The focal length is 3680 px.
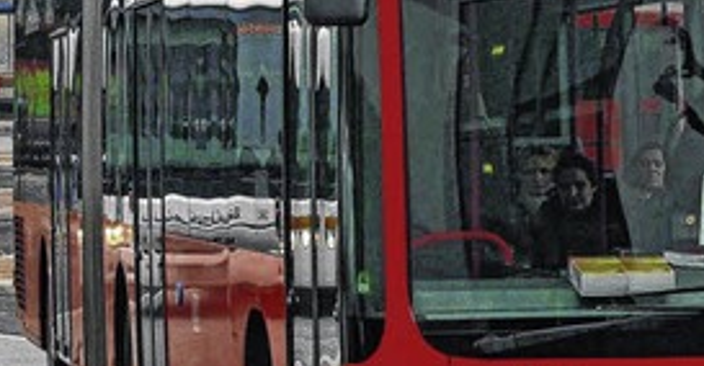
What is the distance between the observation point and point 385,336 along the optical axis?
34.7 feet

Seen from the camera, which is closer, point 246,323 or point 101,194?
point 246,323

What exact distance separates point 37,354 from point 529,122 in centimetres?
1632

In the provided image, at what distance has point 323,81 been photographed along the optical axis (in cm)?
1127

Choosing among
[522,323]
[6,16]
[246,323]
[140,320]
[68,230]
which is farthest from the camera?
[6,16]

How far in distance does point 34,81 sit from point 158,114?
7.30m

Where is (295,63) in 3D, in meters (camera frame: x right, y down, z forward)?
(-0.19, -0.39, 11.99)

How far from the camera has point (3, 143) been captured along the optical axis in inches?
3024

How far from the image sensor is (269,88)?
12674mm

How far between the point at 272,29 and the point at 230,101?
1.10 m

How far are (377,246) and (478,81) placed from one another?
1.83 ft

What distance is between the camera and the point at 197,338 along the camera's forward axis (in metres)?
14.7

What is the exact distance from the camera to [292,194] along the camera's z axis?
12.0m

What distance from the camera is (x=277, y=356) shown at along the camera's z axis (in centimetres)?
1239

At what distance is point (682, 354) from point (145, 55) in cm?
635

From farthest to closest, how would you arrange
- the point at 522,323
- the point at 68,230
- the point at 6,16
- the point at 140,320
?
the point at 6,16 > the point at 68,230 > the point at 140,320 > the point at 522,323

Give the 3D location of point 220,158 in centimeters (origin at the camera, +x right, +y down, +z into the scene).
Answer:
(-50, -9, 1395)

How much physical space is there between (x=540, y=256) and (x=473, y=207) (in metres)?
0.24

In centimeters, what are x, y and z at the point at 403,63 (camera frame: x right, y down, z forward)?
(15, -35, 1060)

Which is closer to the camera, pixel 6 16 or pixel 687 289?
pixel 687 289

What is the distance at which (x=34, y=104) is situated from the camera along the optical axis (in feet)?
76.2

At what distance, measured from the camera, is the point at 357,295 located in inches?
419

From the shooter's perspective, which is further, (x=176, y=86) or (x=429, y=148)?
(x=176, y=86)
